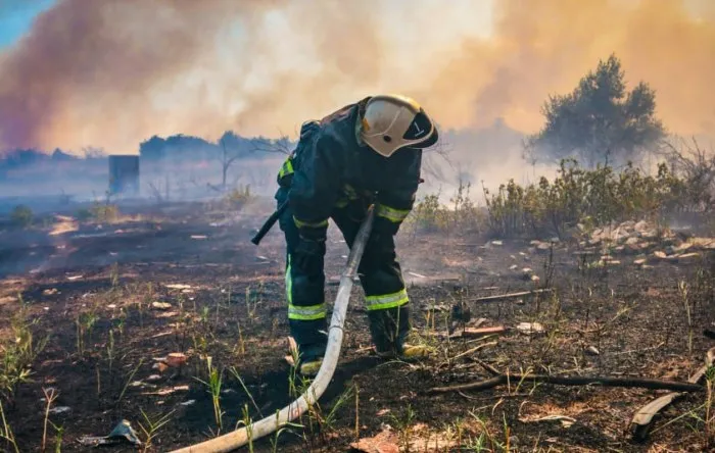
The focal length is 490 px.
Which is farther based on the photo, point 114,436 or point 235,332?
point 235,332

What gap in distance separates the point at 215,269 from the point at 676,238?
6.46 m

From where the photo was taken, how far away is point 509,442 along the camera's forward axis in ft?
5.97

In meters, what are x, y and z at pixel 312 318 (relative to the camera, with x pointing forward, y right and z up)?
(3.00, -0.28, -0.57)

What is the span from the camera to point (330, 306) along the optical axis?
458 centimetres

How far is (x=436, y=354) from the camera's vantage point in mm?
2865

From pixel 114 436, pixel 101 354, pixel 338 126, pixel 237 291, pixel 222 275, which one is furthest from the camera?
pixel 222 275

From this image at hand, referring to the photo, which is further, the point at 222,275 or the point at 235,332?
the point at 222,275

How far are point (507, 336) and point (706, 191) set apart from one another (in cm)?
760

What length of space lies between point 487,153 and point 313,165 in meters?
37.9

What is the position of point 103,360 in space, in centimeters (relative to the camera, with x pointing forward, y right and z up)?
(332, -172, -91)

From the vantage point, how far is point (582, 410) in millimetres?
2121

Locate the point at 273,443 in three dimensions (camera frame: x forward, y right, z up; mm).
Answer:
(2064, -356, -916)

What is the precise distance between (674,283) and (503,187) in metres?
3.97

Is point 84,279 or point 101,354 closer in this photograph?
point 101,354

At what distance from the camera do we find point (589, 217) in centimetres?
691

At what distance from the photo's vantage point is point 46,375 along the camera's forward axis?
10.2 ft

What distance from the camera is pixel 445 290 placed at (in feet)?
16.3

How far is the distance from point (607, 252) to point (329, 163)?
16.3 feet

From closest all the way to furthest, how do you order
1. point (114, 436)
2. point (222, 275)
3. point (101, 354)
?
point (114, 436) → point (101, 354) → point (222, 275)

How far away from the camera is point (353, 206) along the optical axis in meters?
3.19

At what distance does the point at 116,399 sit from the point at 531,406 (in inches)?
85.4

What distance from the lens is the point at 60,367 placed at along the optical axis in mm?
3236
